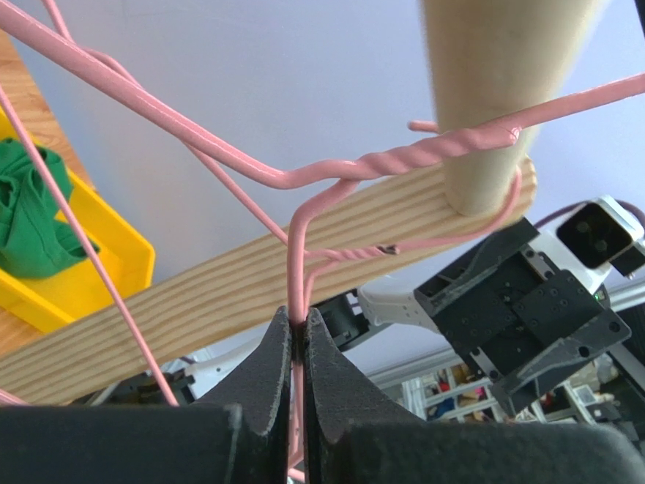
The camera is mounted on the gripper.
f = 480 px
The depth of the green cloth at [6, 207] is 0.566 meters.
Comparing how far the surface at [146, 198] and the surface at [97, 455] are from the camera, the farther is the surface at [146, 198].
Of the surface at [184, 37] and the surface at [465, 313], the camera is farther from the surface at [184, 37].
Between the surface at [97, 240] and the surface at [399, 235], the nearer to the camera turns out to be the surface at [399, 235].
